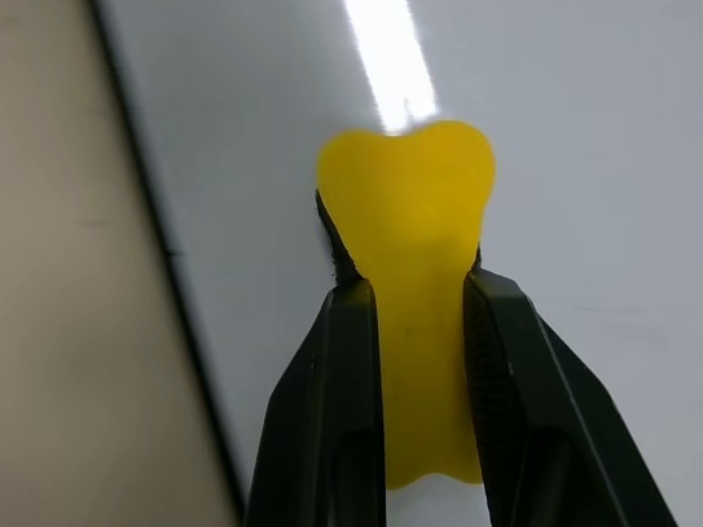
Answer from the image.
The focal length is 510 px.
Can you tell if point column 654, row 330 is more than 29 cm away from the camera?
No
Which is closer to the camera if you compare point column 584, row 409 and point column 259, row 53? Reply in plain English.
Between point column 584, row 409 and point column 259, row 53, the one more in the foreground is point column 584, row 409.
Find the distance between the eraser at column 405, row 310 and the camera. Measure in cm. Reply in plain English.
In this image, the depth of the eraser at column 405, row 310 is roughly 9.6 cm.
